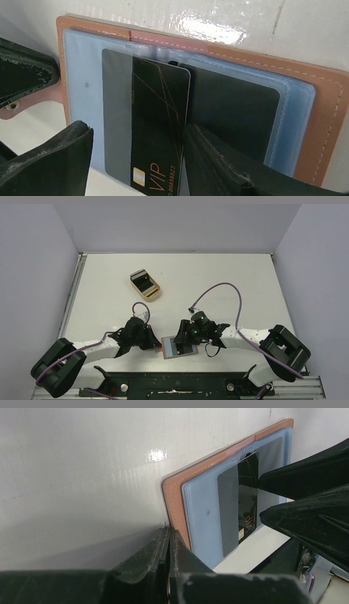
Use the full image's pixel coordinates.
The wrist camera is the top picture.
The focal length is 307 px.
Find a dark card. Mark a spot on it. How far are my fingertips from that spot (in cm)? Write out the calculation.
Where the fingertips would meet: pixel (137, 128), depth ≈ 14.9 cm
Dark card: pixel (238, 110), depth ≈ 13.4 cm
Ahead = object depth - fingertip depth = 13.4 - 14.9 = -1.5 cm
Right of the fingertips ≈ 4.4 cm
Down from the fingertips ≈ -1.0 cm
Total distance = √(ahead² + right² + down²) = √((-1.5)² + 4.4² + (-1.0)²) = 4.8 cm
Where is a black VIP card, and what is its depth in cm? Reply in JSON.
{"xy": [160, 131], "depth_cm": 16.2}
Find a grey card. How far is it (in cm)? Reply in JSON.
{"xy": [118, 117], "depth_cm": 17.9}
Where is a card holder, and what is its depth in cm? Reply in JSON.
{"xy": [83, 61], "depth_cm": 18.3}
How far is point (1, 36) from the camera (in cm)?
24.2
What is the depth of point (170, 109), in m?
0.15
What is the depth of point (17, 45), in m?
0.20
